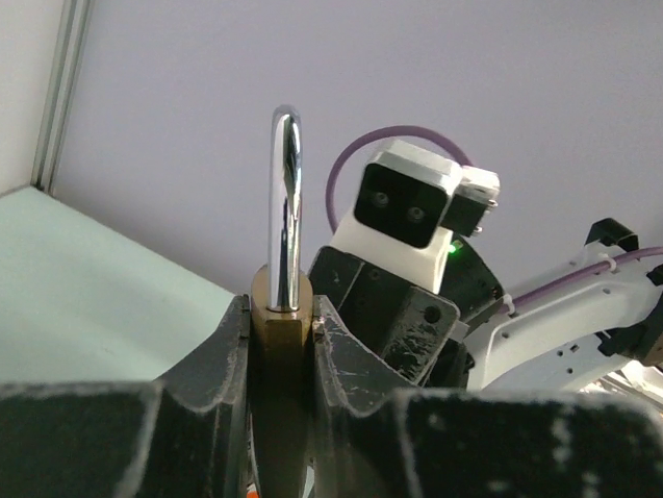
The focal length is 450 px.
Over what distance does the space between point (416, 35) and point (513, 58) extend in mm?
139

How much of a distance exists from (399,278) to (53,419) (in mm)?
188

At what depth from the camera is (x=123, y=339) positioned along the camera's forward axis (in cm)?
59.1

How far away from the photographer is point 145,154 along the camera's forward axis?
76.4 cm

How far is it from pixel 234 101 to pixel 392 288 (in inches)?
23.33

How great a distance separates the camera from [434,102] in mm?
683

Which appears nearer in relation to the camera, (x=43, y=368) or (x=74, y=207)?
(x=43, y=368)

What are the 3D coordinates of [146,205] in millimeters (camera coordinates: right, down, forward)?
(-345, -80, 804)

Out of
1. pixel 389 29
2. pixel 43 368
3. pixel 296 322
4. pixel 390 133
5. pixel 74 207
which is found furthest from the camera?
pixel 74 207

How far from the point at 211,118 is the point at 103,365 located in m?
0.418

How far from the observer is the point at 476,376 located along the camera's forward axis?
0.346 metres

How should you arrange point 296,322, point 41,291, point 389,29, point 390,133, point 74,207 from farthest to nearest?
point 74,207, point 390,133, point 389,29, point 41,291, point 296,322

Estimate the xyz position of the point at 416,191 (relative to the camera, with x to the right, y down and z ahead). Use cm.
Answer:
(3.8, -2.6, 20.8)

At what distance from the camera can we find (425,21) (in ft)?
2.104

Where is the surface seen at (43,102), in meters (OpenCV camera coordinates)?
(-0.486, -0.247, 0.709)

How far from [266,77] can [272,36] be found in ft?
0.192

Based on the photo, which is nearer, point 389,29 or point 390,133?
point 389,29

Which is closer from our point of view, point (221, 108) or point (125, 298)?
point (125, 298)

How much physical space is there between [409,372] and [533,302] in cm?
22.8

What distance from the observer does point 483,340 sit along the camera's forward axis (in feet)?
1.148

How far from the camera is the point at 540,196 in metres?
0.724

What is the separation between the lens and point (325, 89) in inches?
27.21

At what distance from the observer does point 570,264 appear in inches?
16.01
